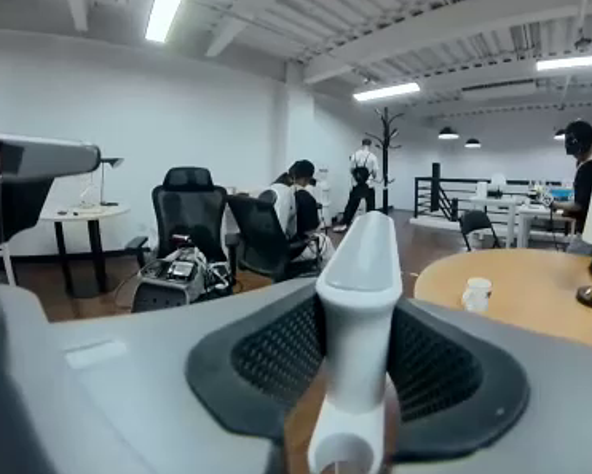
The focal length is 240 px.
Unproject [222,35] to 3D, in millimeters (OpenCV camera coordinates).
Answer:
(-977, -2132, 2098)

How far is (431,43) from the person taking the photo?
1.648 metres

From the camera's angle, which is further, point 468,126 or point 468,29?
point 468,126

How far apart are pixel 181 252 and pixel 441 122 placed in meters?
4.958

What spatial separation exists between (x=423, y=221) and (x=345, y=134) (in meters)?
2.344

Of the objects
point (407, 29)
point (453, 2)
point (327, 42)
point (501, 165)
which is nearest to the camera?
point (453, 2)

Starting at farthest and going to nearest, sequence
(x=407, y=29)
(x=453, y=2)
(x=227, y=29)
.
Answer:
(x=227, y=29)
(x=407, y=29)
(x=453, y=2)

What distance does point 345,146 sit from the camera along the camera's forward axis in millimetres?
4467

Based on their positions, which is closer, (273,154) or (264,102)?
(264,102)

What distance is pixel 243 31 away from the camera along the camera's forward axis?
237.2cm

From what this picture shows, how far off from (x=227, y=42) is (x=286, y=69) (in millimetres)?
1328

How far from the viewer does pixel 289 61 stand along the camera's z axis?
10.447 ft

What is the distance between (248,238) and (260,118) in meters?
2.489

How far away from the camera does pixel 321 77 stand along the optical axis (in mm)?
3054

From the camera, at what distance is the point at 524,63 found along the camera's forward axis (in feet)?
5.912

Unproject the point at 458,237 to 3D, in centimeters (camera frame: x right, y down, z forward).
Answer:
(253.8, 13.8, 329.2)

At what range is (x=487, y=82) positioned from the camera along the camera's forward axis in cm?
241.5

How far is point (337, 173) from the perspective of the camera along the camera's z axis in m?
4.502

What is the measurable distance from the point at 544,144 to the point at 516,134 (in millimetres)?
593

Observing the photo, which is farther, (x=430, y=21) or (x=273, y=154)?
(x=273, y=154)

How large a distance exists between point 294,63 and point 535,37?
3633 mm

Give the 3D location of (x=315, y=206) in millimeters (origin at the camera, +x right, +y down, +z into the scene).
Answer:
(133, -214, 1727)

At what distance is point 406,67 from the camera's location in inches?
115.39
